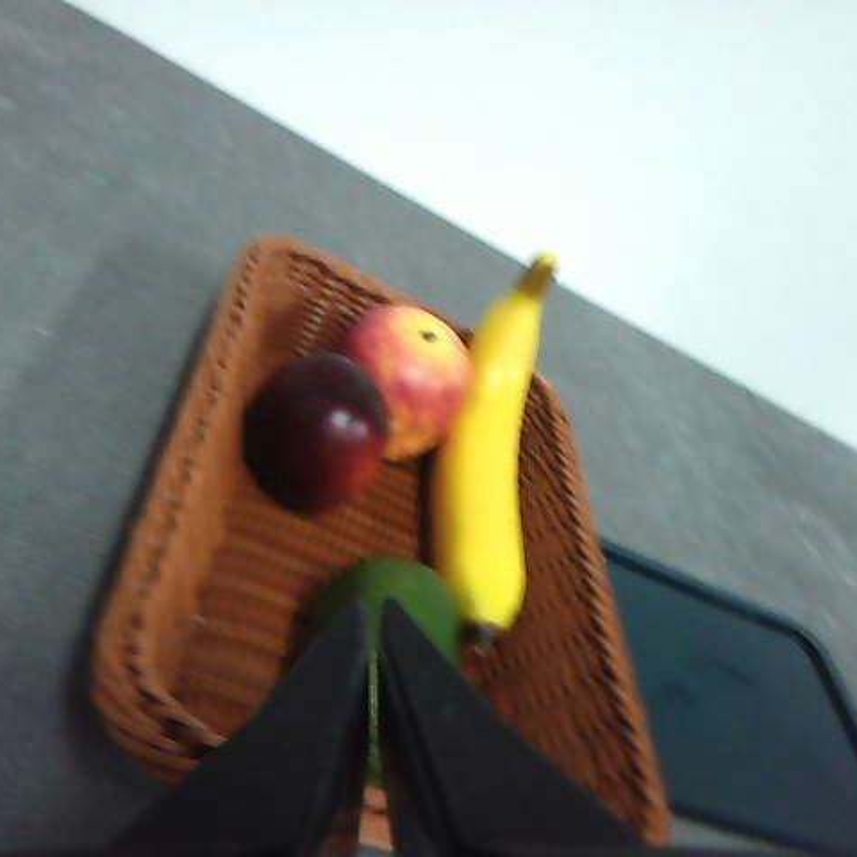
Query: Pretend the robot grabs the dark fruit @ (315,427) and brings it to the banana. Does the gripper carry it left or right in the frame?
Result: right
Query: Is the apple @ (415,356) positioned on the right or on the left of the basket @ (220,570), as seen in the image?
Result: right
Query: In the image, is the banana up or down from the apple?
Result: down
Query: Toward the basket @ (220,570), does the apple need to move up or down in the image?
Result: down
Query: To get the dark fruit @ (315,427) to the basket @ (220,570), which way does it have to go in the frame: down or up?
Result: down
